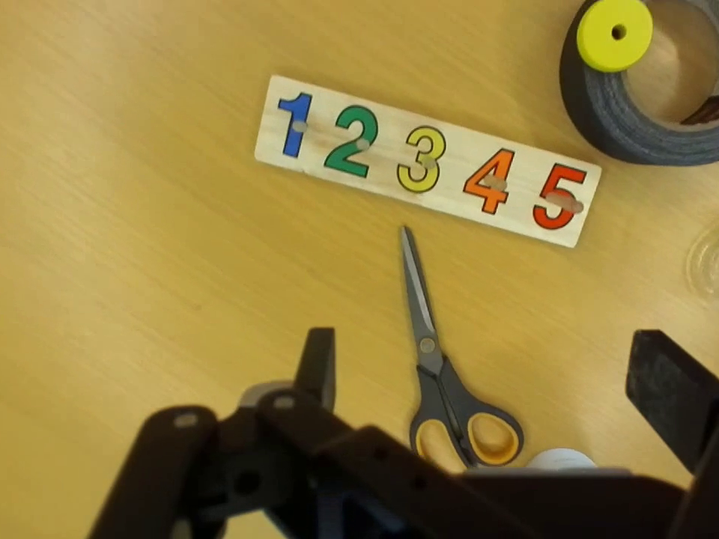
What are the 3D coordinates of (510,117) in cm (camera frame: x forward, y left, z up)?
(34.5, -9.6, 9.7)

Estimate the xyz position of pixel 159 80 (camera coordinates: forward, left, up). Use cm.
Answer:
(35.9, 12.8, 12.2)

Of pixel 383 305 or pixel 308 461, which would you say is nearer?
pixel 308 461

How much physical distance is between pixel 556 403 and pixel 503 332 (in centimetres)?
6.5

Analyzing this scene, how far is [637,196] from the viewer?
1.142ft

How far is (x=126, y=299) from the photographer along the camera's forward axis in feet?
1.287

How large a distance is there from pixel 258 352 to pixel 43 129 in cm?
20.5

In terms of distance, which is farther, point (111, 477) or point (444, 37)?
point (111, 477)

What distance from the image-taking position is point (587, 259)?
359mm

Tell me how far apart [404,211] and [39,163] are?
0.247 metres

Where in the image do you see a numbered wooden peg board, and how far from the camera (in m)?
(423, 165), 0.347 m

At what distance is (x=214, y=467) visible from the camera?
0.108 m

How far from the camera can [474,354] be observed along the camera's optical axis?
38.0 centimetres

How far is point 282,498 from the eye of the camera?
0.116 meters

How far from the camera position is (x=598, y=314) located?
0.367 metres

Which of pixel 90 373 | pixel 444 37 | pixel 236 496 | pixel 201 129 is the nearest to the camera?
pixel 236 496

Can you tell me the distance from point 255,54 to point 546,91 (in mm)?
184

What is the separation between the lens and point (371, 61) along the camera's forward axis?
1.134 feet

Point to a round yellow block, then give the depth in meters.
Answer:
(615, 34), 0.281 meters
